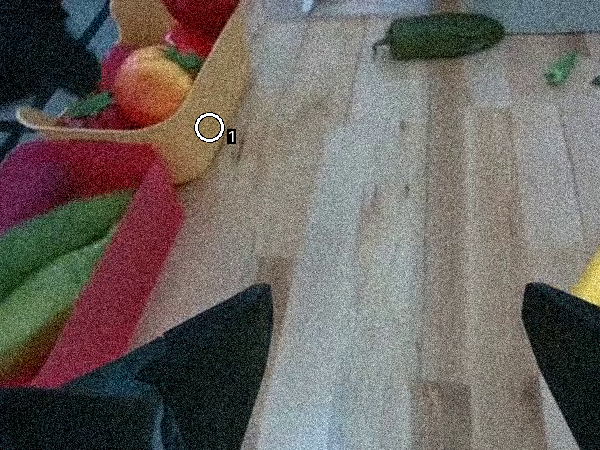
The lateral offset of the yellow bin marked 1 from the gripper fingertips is 14.6 centimetres left.
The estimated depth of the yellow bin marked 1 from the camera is 36.7 centimetres.
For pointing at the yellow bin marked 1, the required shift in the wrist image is up.
